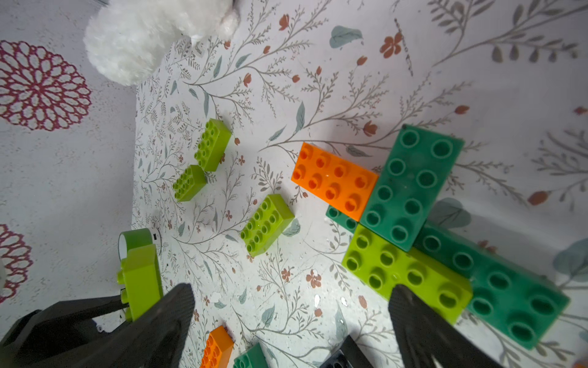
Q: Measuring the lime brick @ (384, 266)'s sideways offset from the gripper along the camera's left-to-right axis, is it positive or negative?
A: positive
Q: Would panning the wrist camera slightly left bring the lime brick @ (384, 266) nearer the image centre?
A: no
